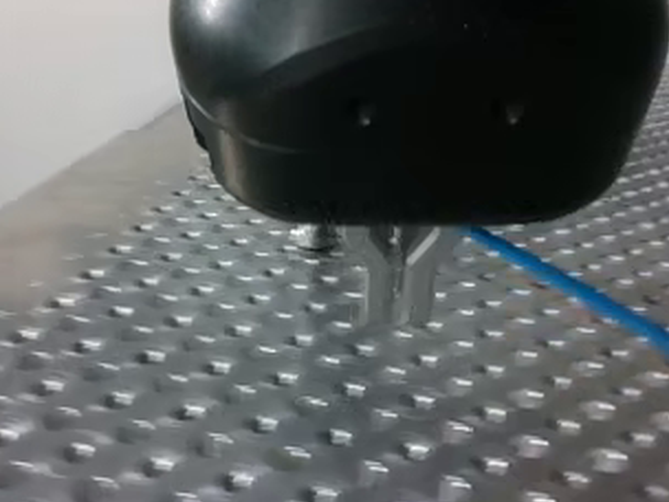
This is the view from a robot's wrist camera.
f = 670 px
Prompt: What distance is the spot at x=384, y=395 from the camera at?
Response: about 0.189 meters

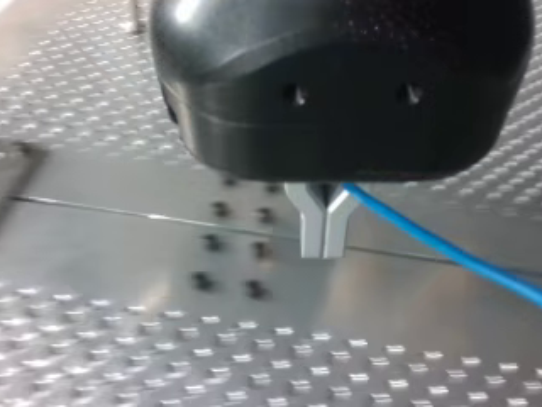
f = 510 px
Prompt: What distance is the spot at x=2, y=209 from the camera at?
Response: about 0.324 meters

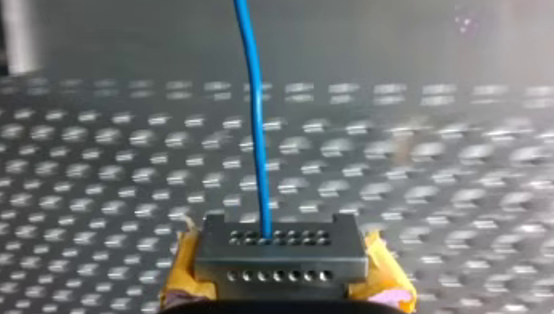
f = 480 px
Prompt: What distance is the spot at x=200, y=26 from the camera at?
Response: about 0.224 meters

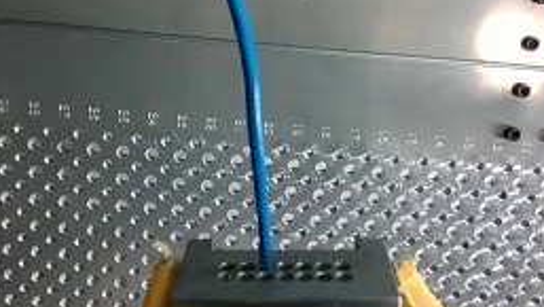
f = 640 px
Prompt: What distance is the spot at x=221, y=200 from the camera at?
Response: about 0.456 meters

